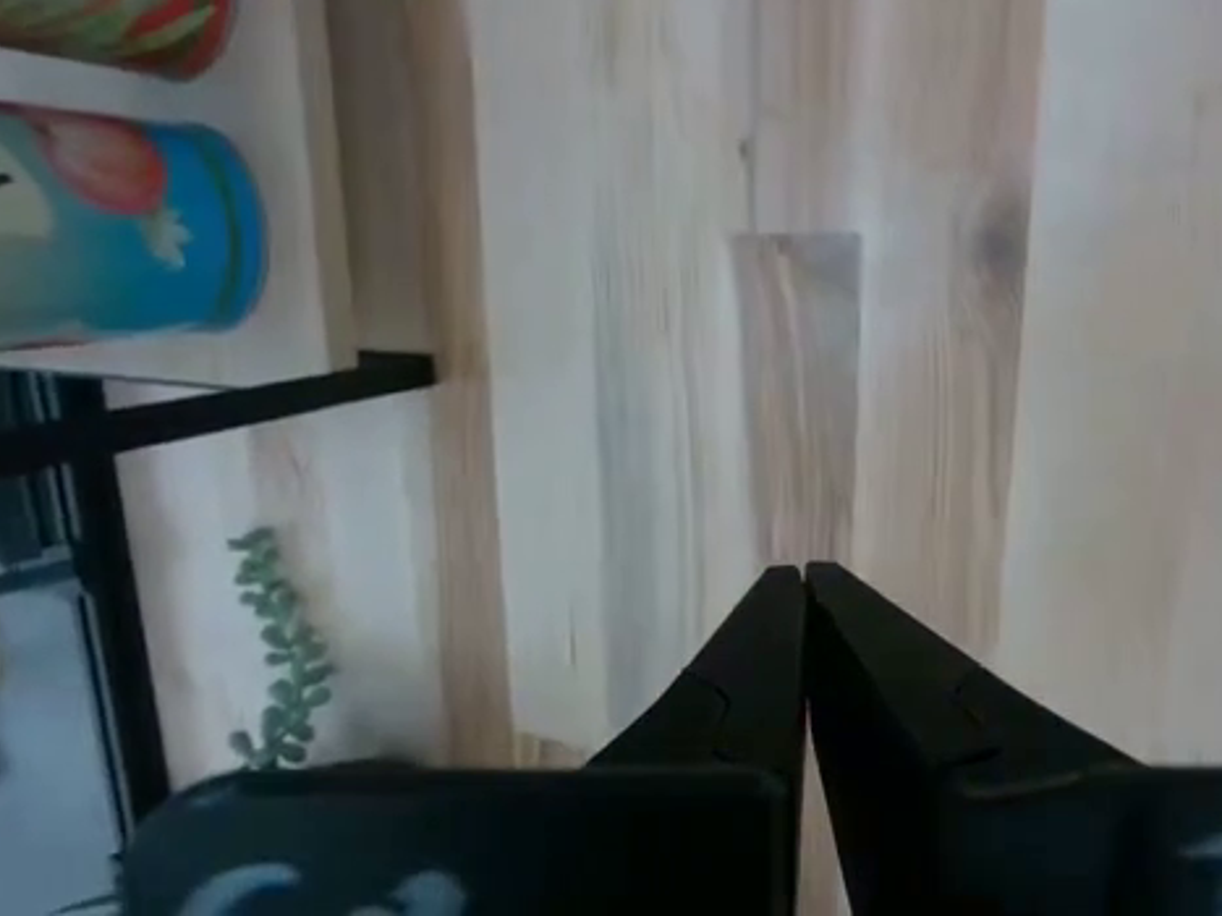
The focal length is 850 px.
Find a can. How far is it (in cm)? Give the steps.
Position in the image: (69, 223)
Opposite edges: (69, 113), (69, 341)
Apparent span = 341 − 113 = 228 px
True span ≈ 6.0 cm
Distance = focal length × true span ÷ apparent span = 850 × 6.0 ÷ 228 = 22.4 cm
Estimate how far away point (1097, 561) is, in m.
0.225
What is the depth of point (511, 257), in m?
0.282
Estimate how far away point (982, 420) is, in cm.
23.0
